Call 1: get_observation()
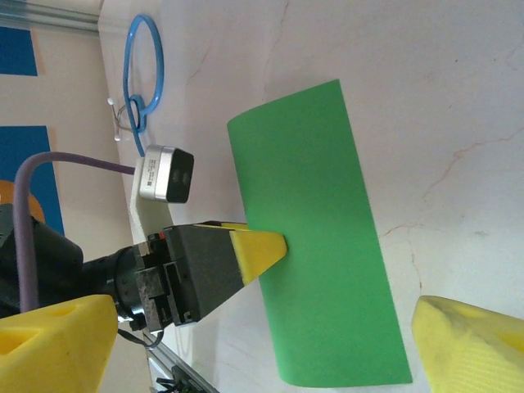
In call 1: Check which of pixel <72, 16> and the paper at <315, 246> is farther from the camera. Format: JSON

{"answer": "pixel <72, 16>"}

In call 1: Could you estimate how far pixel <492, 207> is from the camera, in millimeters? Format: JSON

{"answer_mm": 149}

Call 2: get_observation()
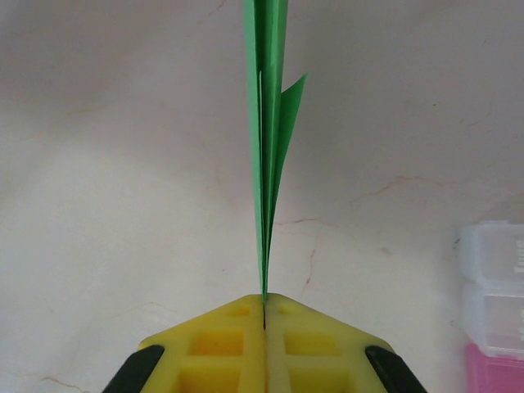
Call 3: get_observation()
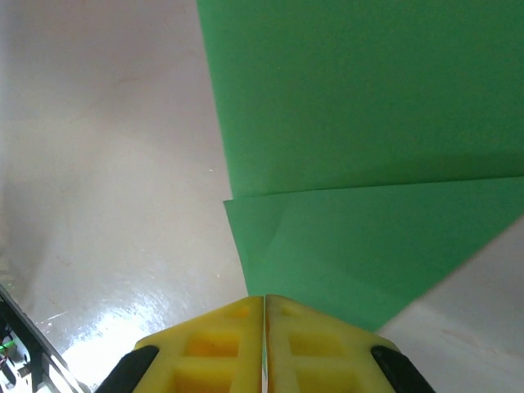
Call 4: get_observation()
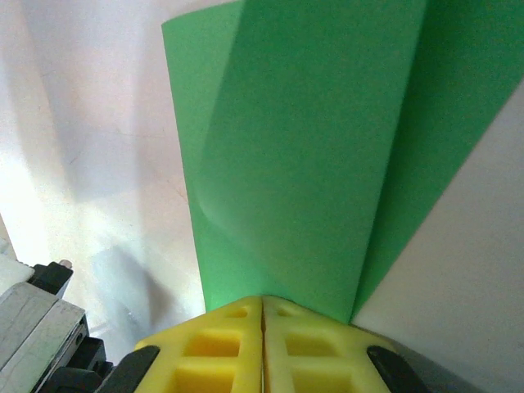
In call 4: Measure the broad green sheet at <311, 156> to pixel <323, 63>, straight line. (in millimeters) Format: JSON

{"answer_mm": 18}

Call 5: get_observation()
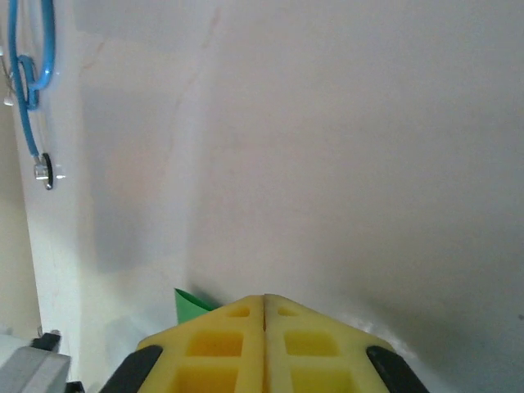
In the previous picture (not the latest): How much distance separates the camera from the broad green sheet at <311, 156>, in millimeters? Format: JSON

{"answer_mm": 67}

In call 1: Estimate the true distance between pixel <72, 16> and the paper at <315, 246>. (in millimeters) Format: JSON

{"answer_mm": 787}

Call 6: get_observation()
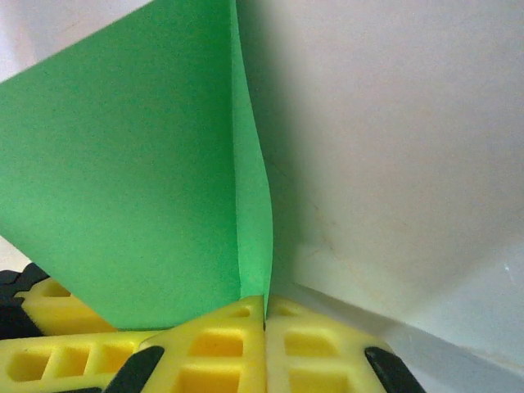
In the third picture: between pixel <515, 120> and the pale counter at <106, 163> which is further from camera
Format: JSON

{"answer": "pale counter at <106, 163>"}

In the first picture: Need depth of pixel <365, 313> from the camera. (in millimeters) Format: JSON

{"answer_mm": 213}

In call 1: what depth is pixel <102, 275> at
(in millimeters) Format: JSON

{"answer_mm": 244}

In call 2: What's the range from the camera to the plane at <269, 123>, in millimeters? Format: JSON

{"answer_mm": 79}

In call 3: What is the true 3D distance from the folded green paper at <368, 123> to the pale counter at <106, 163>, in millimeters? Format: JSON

{"answer_mm": 143}

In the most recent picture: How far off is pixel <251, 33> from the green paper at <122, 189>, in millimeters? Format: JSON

{"answer_mm": 50}

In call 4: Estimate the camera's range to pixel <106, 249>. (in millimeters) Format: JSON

{"answer_mm": 188}

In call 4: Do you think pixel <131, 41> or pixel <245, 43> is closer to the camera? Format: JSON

{"answer": "pixel <245, 43>"}

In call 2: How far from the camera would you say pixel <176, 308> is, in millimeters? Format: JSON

{"answer_mm": 202}

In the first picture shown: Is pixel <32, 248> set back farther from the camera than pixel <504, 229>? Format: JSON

{"answer": true}

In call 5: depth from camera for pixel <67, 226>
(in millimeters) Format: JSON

{"answer_mm": 359}

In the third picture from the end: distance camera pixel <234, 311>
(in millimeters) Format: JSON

{"answer_mm": 80}

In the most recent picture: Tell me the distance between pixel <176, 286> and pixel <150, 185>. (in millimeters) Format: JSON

{"answer_mm": 33}

